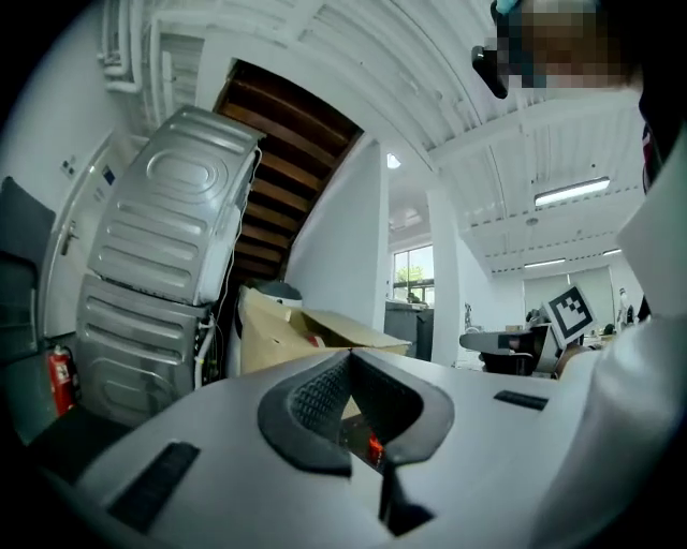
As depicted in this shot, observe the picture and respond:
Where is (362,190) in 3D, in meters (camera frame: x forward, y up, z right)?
(1.257, 0.680, 0.138)

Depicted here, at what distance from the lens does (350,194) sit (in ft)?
4.552

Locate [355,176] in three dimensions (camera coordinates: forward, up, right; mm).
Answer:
(1397, 904, 96)

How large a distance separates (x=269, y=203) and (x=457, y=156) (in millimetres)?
2007

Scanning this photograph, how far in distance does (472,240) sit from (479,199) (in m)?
1.081

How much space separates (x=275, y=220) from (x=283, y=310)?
122.7 cm

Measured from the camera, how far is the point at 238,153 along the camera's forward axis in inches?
21.26

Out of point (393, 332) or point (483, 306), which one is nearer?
point (393, 332)

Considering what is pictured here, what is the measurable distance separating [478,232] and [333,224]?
2991 millimetres

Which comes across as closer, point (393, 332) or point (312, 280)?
point (393, 332)

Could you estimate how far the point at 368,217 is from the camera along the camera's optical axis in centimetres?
110.5

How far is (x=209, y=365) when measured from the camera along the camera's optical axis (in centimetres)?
49.0

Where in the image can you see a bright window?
(409, 273)

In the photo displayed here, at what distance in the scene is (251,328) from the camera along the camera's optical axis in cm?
45.7

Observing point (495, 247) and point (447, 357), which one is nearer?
point (447, 357)

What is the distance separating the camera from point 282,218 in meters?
1.731

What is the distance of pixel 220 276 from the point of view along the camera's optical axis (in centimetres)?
53.9

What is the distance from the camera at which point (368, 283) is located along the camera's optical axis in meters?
0.953
